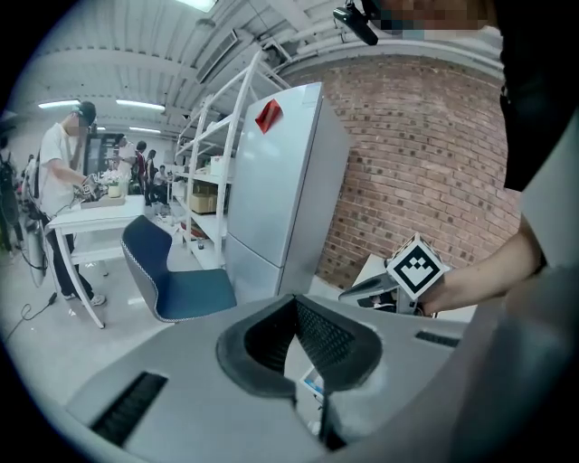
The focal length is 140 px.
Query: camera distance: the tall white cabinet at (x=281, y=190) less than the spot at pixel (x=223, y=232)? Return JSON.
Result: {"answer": true}
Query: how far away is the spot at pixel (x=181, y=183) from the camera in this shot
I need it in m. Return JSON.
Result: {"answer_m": 2.05}
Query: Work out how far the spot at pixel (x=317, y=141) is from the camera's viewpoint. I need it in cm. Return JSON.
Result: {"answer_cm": 54}
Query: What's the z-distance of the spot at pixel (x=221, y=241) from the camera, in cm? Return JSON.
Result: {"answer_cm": 92}
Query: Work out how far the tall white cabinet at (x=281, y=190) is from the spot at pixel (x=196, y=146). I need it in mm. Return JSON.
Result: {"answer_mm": 1425}
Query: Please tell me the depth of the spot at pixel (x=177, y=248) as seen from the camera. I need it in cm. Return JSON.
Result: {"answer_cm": 162}
